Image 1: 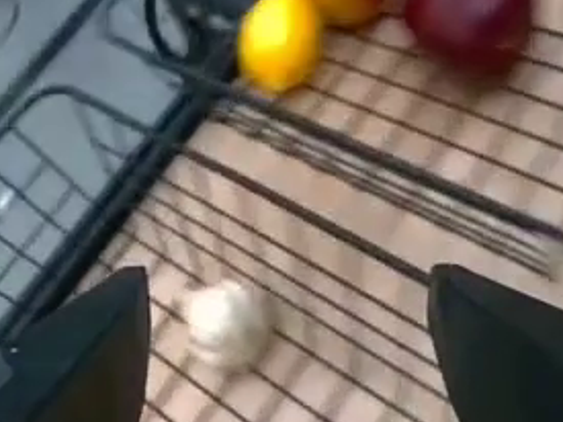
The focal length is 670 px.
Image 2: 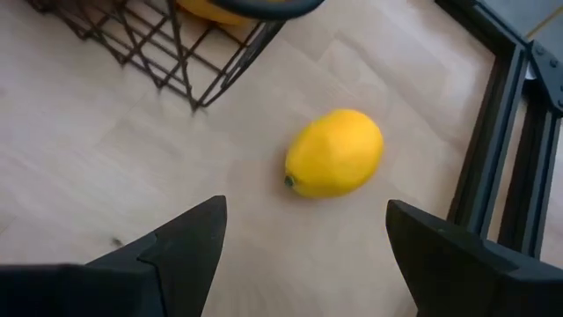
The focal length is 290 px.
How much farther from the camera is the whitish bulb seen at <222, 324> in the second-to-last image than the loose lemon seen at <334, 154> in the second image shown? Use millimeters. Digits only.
195
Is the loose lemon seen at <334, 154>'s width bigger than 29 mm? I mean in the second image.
yep
